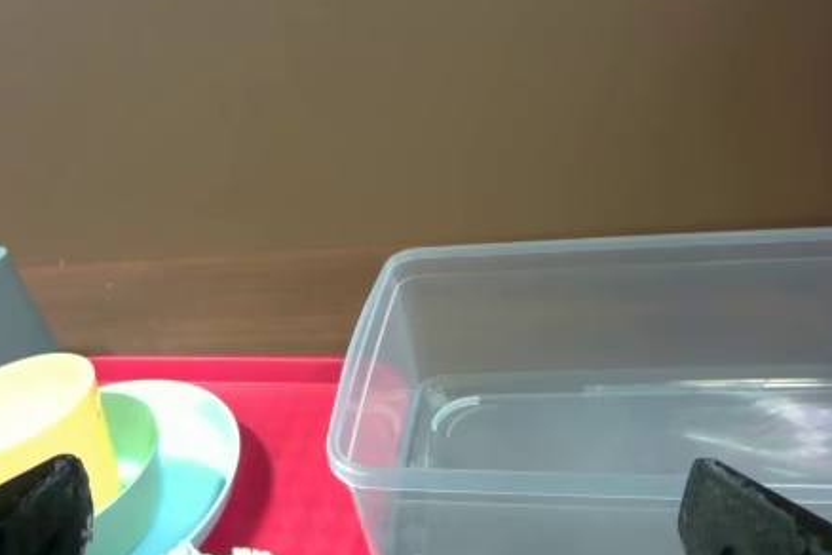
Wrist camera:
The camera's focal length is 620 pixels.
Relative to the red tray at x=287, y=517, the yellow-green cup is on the left in the image.
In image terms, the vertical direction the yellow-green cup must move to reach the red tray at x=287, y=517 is down.
